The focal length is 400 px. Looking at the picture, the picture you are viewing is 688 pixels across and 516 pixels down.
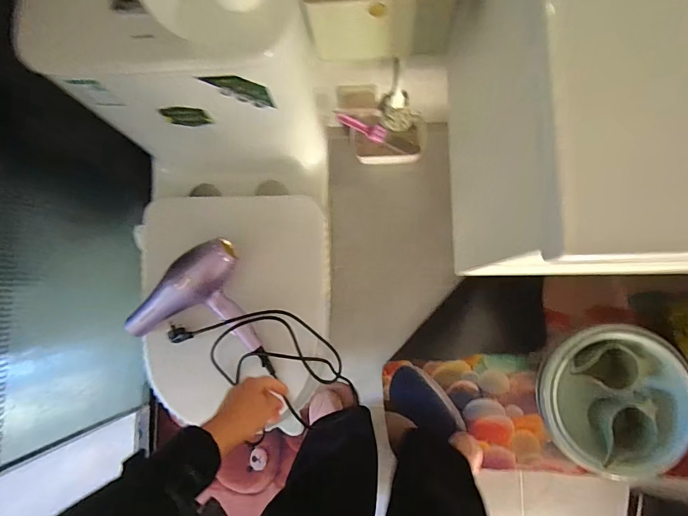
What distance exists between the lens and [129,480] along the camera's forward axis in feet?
1.160

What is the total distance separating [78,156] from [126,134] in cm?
29.4

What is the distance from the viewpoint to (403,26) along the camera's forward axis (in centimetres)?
58.7

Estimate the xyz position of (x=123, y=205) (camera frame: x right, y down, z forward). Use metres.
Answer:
(-0.559, -0.132, 1.008)

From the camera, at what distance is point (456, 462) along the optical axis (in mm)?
1053

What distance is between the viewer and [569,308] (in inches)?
49.67

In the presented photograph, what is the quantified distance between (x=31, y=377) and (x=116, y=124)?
526mm

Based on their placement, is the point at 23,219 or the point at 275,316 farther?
the point at 23,219

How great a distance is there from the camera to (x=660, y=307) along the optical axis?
108.7cm

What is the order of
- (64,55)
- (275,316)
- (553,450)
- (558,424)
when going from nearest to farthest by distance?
(64,55), (275,316), (558,424), (553,450)

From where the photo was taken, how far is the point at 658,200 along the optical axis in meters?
0.989

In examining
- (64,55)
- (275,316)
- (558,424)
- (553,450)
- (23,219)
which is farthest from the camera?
(553,450)

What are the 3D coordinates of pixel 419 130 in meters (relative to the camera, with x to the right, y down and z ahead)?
(0.221, -0.374, 1.179)

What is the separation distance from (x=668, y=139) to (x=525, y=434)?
81.7 centimetres

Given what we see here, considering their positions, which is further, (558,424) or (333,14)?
(558,424)

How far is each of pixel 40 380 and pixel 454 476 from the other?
98.7 cm

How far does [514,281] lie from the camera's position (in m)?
1.120

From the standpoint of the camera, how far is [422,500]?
3.429ft

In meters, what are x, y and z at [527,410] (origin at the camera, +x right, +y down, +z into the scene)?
(0.514, 0.427, 1.124)

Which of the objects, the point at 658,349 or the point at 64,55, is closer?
the point at 64,55

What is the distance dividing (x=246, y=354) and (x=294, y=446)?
538mm

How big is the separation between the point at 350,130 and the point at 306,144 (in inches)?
17.91

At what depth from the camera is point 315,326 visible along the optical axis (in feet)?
2.500
